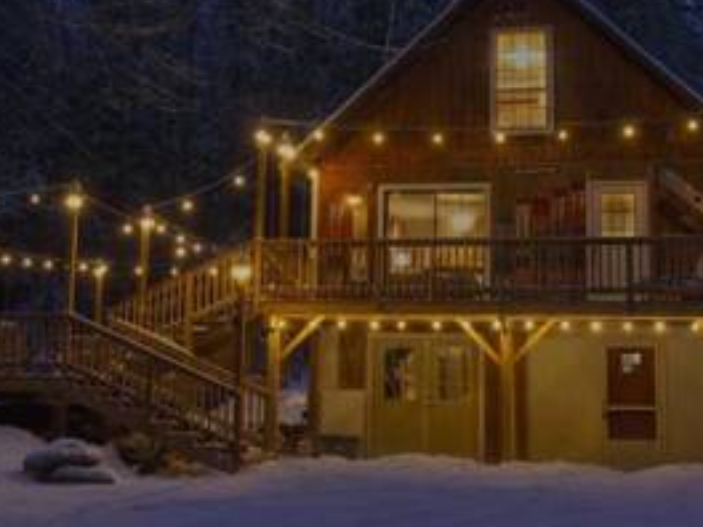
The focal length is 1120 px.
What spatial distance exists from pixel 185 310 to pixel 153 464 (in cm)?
392

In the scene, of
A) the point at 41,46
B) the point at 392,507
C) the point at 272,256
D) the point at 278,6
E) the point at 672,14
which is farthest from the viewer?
the point at 672,14

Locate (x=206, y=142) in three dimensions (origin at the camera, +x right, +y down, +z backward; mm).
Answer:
(-4476, -3752, -34425)

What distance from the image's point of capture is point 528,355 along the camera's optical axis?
19899 mm

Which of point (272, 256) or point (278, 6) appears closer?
point (278, 6)

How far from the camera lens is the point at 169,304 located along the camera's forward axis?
782 inches

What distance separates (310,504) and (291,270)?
22.4 ft

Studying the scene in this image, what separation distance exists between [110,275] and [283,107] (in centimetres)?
774

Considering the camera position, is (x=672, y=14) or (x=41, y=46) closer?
(x=41, y=46)

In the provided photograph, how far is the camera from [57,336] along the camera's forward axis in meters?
17.8

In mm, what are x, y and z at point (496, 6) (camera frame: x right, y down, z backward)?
(2697, -4773, -20496)

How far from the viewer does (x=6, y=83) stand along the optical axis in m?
33.8

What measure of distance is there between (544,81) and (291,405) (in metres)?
8.77

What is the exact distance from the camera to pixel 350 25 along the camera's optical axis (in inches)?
1360

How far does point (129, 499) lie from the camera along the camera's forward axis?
12.8 m

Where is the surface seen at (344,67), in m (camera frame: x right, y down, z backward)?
(-0.21, -6.21, -35.18)

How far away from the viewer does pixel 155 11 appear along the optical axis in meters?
9.46

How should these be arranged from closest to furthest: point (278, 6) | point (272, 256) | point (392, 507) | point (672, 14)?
point (278, 6) < point (392, 507) < point (272, 256) < point (672, 14)

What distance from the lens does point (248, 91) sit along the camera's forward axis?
35190 mm

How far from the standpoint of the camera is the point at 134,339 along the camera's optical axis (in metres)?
18.2

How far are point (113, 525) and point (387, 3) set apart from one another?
25942mm

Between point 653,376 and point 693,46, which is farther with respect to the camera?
point 693,46

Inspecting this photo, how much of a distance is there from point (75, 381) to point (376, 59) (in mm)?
19864
